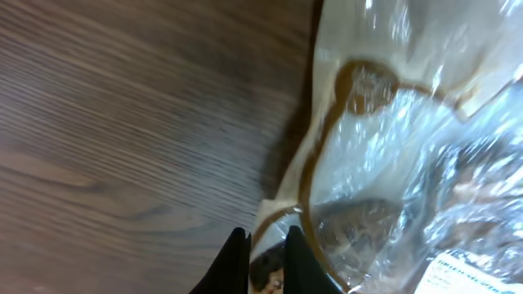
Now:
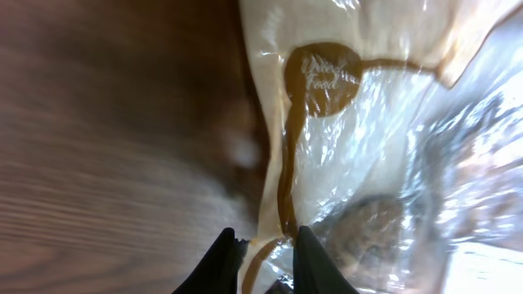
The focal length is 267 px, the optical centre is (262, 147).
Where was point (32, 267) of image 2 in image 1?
[183, 227]
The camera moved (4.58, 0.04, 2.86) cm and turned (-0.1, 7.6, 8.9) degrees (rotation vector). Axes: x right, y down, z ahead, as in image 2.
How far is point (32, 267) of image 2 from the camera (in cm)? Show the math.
In image 1: (183, 227)
Lens distortion: small
Without the rotation = (183, 227) rotated by (0.1, -7.6, -8.9) degrees = (157, 245)
Parallax in x = 157 - 32 = 125 px
Pixels from centre = 157 - 262 = -105 px
Depth = (focal length * move right - pixels from centre * move ahead) / parallax = (267 * 4.58 - (-105) * 2.86) / 125 = (1222.86 - (-300.3)) / 125 = 1523.16 / 125 = 12.2 cm
